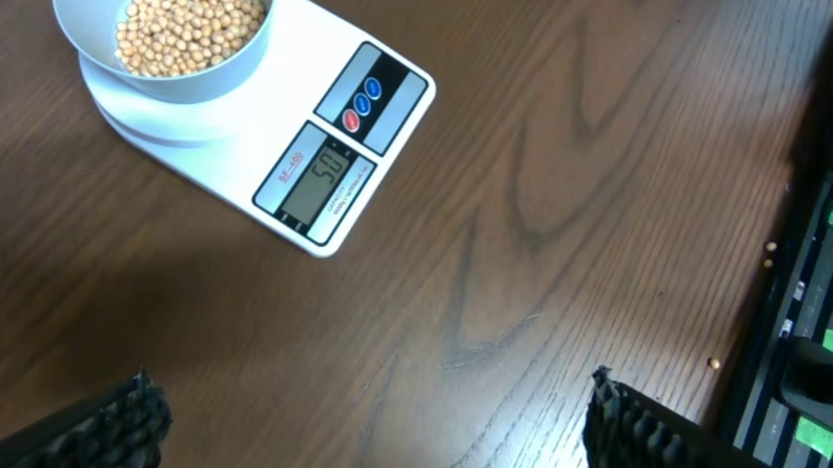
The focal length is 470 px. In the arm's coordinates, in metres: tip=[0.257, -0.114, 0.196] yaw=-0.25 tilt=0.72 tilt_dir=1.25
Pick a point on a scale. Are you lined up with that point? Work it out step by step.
Scale: pixel (335, 129)
Going straight down, the gripper lands at: (359, 380)
Gap right in the picture: about -0.020 m
Gap up in the picture: about 0.162 m
Picture right, in the arm's axes = (cos(yaw), sin(yaw)) = (cos(-0.25), sin(-0.25)) = (0.969, -0.247)
Picture up, in the arm's axes = (-sin(yaw), cos(yaw)) = (0.247, 0.969)
Move = gap right * picture right + gap up * picture up = -0.020 * (0.969, -0.247) + 0.162 * (0.247, 0.969) = (0.021, 0.162) m
New position = tip + move = (0.257, -0.114) + (0.021, 0.162) = (0.278, 0.048) m
Length of the move = sqrt(0.021^2 + 0.162^2) = 0.163 m
Lined up (within 0.02 m)? 0.163 >= 0.02, so no
